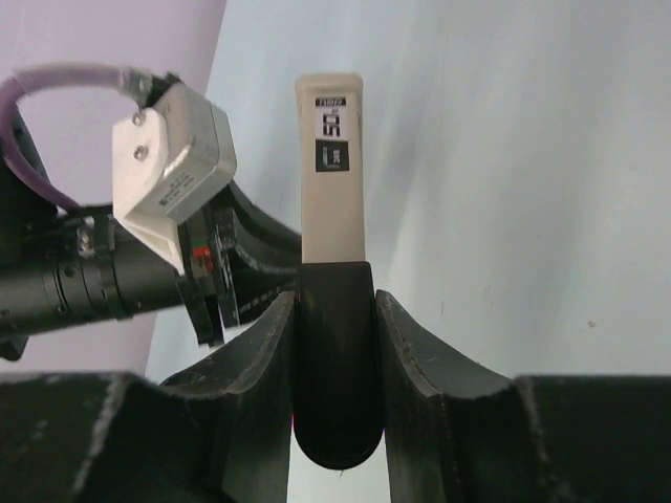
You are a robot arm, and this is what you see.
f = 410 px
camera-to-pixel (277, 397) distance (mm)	102
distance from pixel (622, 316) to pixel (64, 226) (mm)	324
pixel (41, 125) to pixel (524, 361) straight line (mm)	635
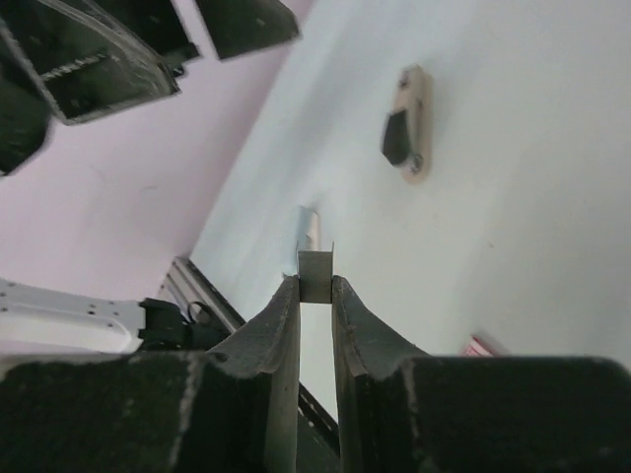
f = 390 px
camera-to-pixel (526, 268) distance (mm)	345
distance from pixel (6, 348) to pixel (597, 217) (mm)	930
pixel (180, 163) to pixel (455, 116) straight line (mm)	545
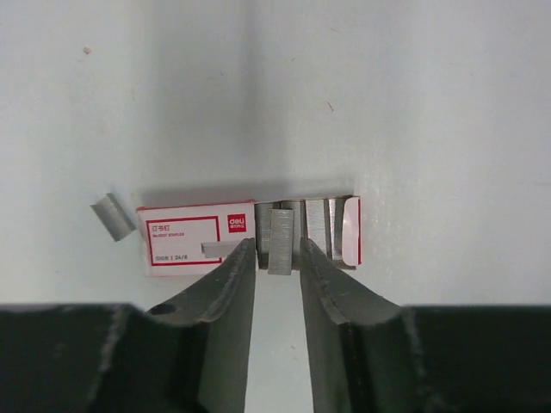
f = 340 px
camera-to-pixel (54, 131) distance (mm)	205
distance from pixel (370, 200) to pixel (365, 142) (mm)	33
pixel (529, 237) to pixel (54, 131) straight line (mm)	288
